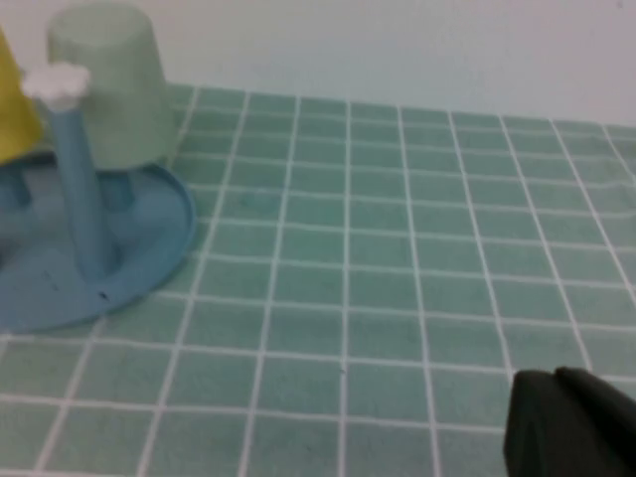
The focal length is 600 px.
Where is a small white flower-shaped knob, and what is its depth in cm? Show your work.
Pixel: (61, 84)
Edge pixels: (56, 63), (56, 110)
Apparent size = 110 - 63 = 47 px
Real size ≈ 2.2 cm
Distance = focal length * real size / apparent size = 600 * 2.2 / 47 = 28.1 cm
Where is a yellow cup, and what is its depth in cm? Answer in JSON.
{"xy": [21, 128], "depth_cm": 33.7}
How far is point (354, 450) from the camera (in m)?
0.285
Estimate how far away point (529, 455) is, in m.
0.099
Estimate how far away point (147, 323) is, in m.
0.328
